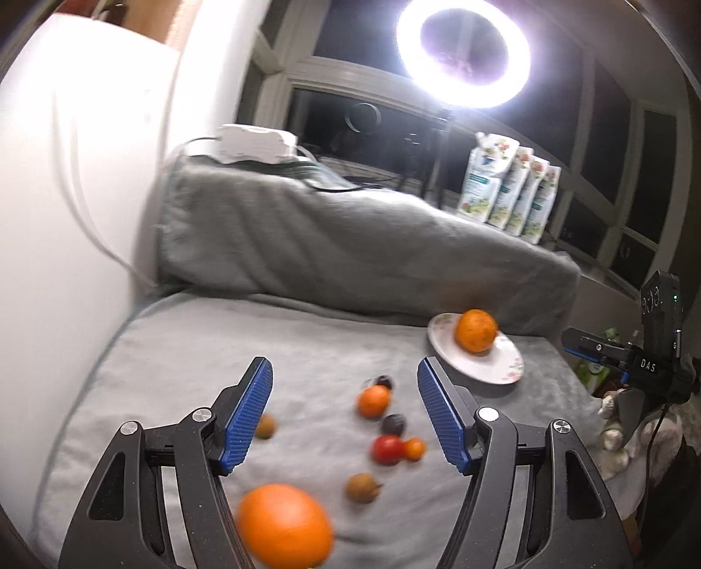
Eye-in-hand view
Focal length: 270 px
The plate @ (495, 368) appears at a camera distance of 38.5 cm.
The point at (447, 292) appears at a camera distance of 42.6 cm.
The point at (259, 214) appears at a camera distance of 35.1 cm.
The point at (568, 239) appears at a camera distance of 125.6 cm.
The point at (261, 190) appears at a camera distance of 34.1 cm.
